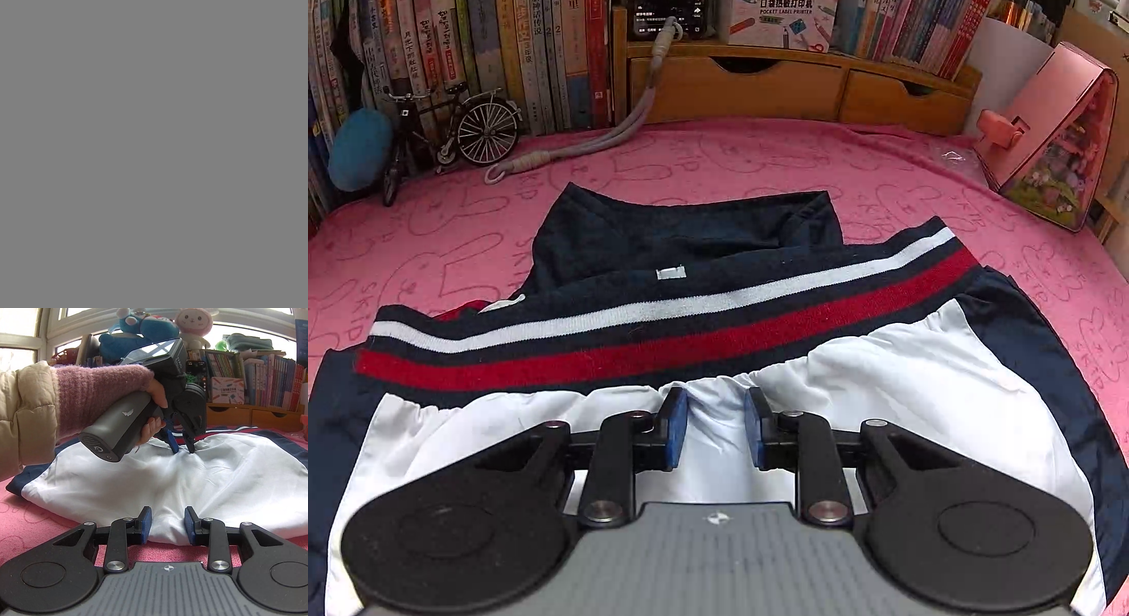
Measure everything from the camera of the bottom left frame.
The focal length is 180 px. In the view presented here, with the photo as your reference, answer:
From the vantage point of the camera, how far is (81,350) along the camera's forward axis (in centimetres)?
53.5

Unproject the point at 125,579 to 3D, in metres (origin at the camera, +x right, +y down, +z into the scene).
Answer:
(-0.010, 0.038, 0.049)

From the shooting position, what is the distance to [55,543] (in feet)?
0.22

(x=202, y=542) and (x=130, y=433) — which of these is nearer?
(x=202, y=542)

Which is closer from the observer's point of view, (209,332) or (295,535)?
(295,535)

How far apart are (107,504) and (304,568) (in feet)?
0.51

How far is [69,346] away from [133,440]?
954 mm

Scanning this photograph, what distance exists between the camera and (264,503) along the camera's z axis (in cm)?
14.8

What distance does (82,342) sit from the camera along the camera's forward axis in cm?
52.7

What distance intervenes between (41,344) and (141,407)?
1028mm

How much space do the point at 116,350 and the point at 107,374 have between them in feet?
1.79

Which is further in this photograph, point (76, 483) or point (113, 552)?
point (76, 483)

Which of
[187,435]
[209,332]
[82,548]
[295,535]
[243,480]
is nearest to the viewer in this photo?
[82,548]

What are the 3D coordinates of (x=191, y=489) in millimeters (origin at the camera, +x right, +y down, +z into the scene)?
(40, 29, 184)

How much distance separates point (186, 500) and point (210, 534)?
0.09m

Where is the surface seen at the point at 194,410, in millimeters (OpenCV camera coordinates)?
(51, -67, 218)

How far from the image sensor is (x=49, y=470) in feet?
0.75

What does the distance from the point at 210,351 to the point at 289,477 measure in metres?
0.59

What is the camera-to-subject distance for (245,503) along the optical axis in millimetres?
154

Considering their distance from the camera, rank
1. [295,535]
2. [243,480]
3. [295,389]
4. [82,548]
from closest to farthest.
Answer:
1. [82,548]
2. [295,535]
3. [243,480]
4. [295,389]

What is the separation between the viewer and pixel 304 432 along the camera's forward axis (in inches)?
17.77

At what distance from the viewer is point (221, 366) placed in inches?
22.57

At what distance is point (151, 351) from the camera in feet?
0.58
